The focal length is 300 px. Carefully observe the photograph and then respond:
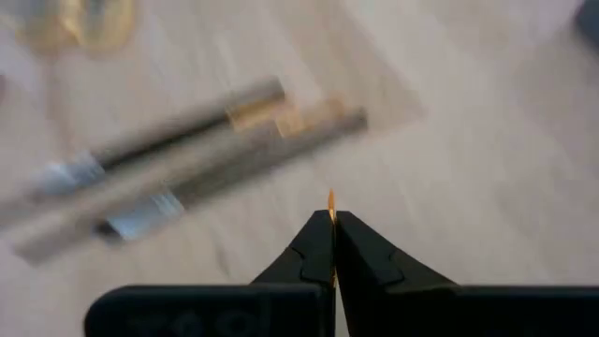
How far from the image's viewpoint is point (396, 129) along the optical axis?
0.560 feet

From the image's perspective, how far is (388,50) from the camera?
197 millimetres

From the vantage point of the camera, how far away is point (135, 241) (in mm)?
145

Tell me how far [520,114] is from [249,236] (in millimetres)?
167

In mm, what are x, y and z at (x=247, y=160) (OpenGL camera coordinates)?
(-29, 6, -163)

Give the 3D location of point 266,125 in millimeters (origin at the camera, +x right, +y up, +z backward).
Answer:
(-20, 26, -173)

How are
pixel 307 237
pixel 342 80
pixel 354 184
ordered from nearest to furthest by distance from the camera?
1. pixel 307 237
2. pixel 354 184
3. pixel 342 80

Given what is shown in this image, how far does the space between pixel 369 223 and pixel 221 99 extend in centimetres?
11.1

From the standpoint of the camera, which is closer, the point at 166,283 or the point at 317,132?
the point at 166,283

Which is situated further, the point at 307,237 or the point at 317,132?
the point at 317,132

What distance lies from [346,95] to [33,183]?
178 mm

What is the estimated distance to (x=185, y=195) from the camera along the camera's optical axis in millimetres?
155

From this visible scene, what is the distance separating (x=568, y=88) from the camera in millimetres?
181

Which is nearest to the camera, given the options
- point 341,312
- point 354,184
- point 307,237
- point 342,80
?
point 307,237

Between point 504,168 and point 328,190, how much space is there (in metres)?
0.094

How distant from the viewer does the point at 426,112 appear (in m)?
0.175

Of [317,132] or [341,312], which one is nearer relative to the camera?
[341,312]

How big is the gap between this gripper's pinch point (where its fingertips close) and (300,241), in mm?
32

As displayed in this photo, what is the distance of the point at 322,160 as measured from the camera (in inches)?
6.41

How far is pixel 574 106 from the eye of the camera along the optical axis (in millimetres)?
175

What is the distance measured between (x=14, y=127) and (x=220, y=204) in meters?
0.134

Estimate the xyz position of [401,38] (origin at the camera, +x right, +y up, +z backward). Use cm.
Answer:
(6.7, 8.8, -20.2)

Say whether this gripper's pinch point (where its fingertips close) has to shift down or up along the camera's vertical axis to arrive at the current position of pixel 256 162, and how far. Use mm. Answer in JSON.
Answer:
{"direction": "up", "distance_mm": 23}

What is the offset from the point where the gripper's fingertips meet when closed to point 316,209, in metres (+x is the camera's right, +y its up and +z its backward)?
(-0.003, 0.000, -0.042)

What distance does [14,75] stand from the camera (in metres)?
0.192

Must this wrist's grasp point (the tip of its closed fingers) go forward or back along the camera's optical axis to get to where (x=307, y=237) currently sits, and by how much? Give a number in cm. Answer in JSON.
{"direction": "back", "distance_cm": 2.7}

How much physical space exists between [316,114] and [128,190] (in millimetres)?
109
